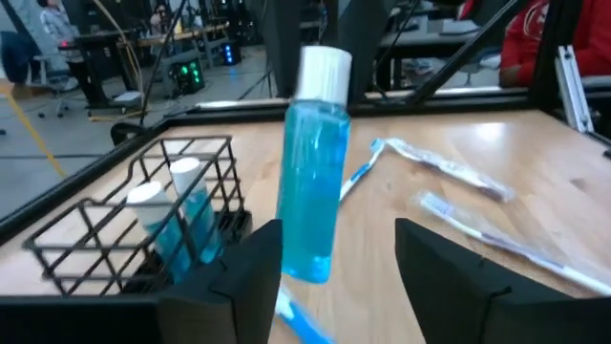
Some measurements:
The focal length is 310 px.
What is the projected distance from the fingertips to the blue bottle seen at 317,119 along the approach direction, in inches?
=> 0.8 inches
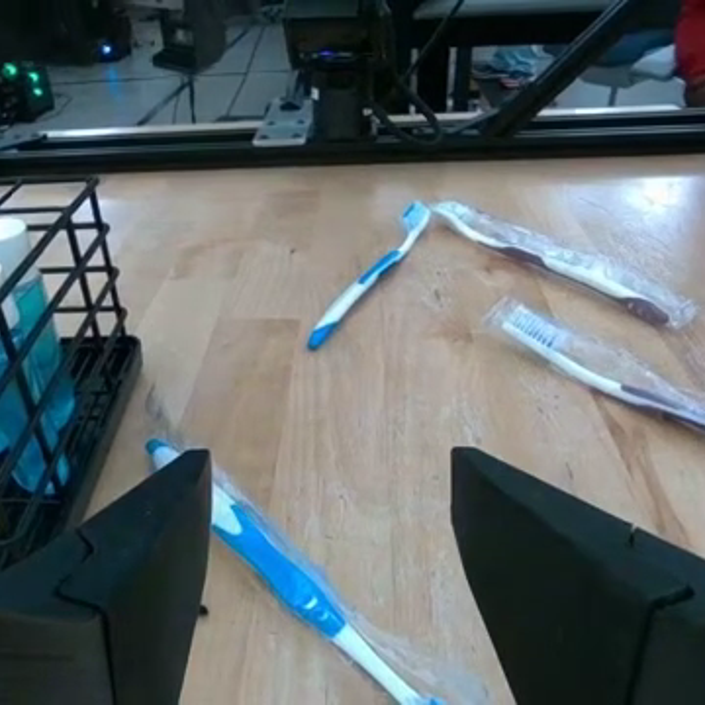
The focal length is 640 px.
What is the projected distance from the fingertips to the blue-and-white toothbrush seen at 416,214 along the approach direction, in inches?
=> 14.7 inches
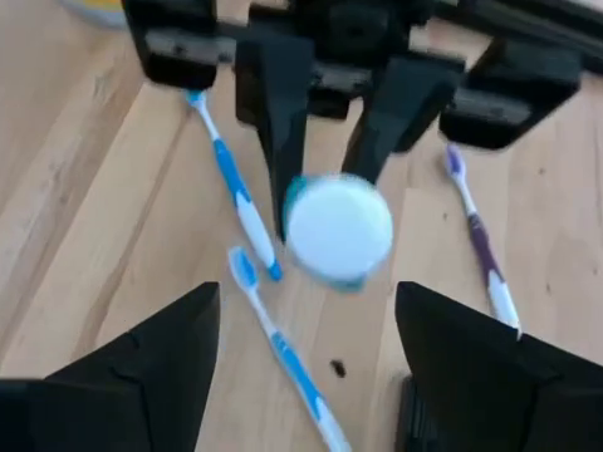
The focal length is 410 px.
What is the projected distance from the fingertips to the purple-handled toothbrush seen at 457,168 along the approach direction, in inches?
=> 9.6 inches
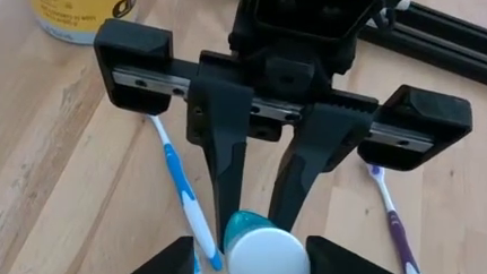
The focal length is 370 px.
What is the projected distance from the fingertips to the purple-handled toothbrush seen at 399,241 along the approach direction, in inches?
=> 7.7 inches
